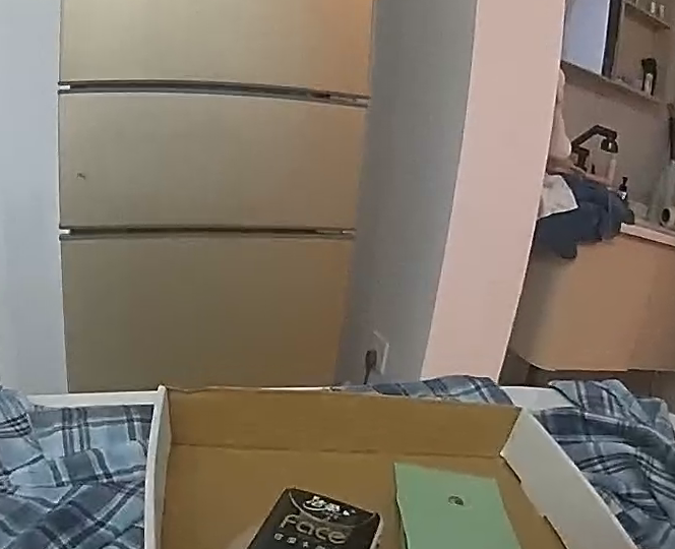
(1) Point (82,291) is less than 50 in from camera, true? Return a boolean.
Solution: True
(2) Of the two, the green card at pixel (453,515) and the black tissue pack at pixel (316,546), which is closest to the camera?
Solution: The black tissue pack
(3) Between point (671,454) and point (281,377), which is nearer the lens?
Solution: Point (671,454)
